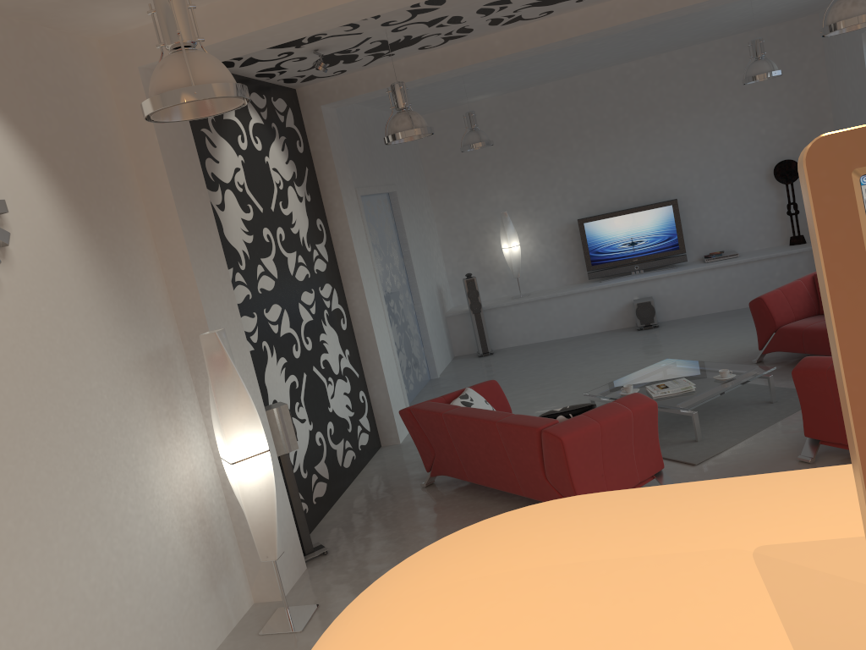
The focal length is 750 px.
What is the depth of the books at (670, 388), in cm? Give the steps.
Edge pixels: (648, 394), (694, 383)
Physical size ≈ 38.8 cm
Size in the image = √((694 - 648)² + (394 - 383)²) = 47 px
Depth = focal length × physical size / size in the image = 750 × 38.8 / 47 = 619.1 cm
